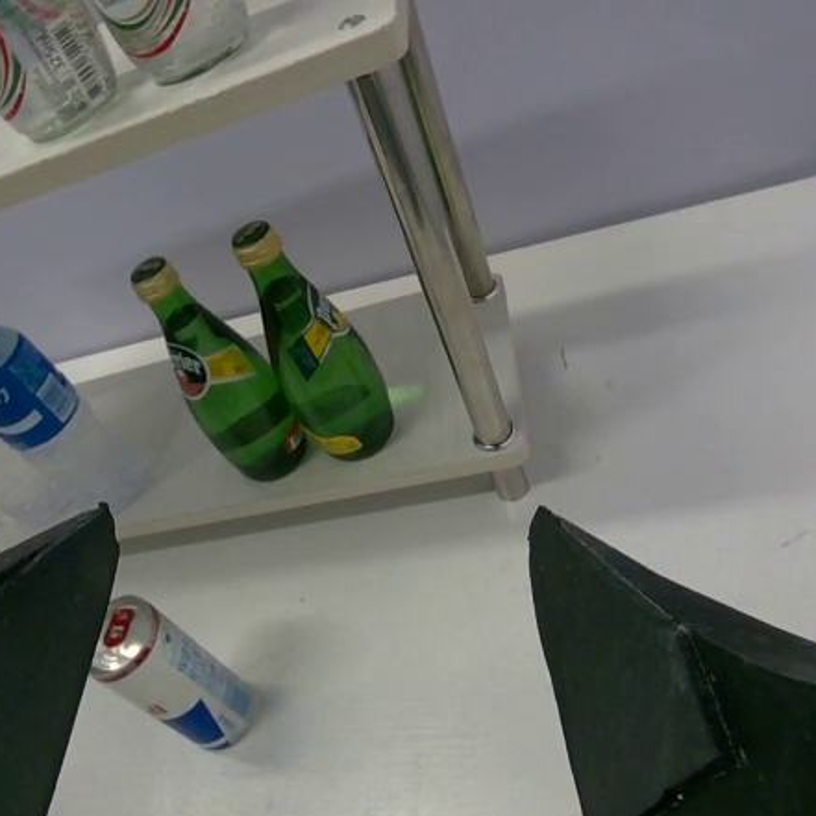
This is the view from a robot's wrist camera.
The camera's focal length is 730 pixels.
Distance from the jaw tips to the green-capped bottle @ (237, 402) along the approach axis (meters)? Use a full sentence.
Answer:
The gripper's remaining advance to be level with the green-capped bottle @ (237, 402) is 0.256m.
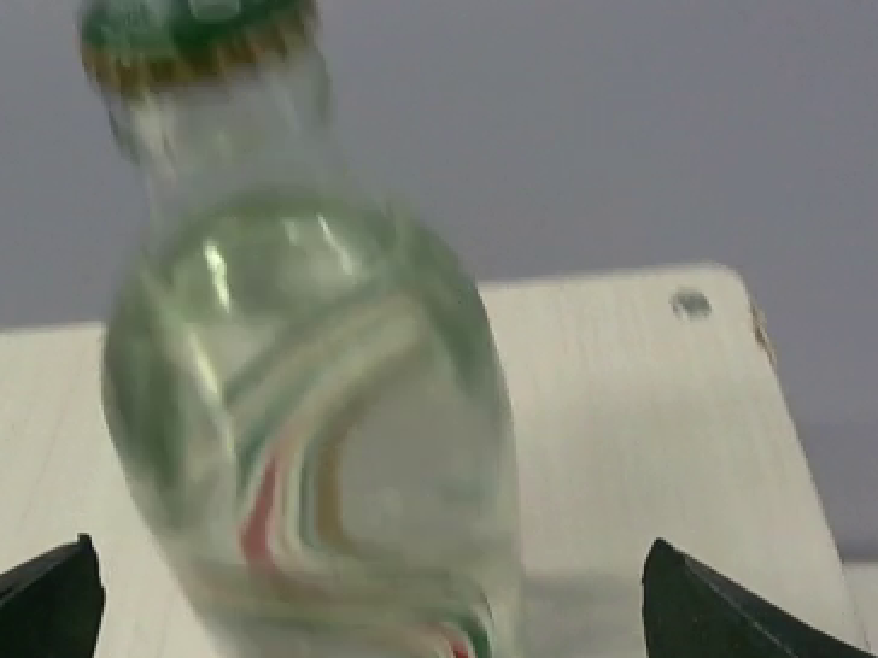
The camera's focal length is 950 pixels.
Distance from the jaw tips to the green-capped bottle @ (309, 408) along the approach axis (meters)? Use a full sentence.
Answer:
The gripper's remaining advance to be level with the green-capped bottle @ (309, 408) is 0.010m.
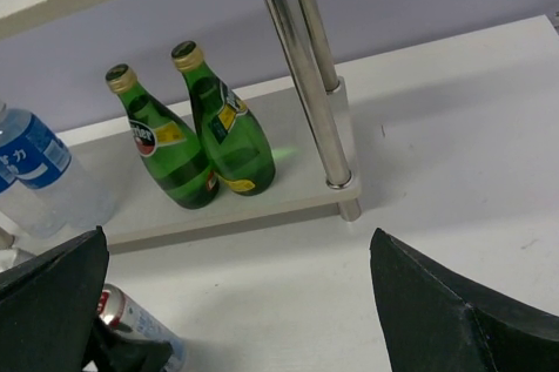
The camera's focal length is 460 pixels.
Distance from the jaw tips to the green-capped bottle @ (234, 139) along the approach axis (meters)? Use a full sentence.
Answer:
The gripper's remaining advance to be level with the green-capped bottle @ (234, 139) is 0.253m.
